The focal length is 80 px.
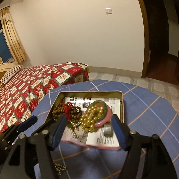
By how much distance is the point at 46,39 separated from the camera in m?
1.503

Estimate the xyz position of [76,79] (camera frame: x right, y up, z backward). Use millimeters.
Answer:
(-77, 59, -507)

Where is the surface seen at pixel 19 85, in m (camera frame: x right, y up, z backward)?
(-0.697, 0.049, -0.625)

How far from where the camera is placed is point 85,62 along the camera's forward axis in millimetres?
1546

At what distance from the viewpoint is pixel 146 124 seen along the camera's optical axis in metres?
0.169

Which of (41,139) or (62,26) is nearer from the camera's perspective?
(41,139)

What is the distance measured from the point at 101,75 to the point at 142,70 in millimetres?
726

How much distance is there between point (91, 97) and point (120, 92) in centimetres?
9.6

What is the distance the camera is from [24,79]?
0.676 meters

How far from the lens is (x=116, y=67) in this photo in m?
1.330

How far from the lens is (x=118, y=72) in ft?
4.536

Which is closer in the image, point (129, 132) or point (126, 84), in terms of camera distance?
point (129, 132)

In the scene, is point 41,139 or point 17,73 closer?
point 41,139

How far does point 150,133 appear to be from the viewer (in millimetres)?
148

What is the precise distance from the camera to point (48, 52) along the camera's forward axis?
1.771 m

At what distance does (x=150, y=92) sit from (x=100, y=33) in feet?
3.815

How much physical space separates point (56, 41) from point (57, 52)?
0.884 ft

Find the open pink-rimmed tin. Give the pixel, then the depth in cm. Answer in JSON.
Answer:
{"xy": [122, 104], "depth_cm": 20.4}
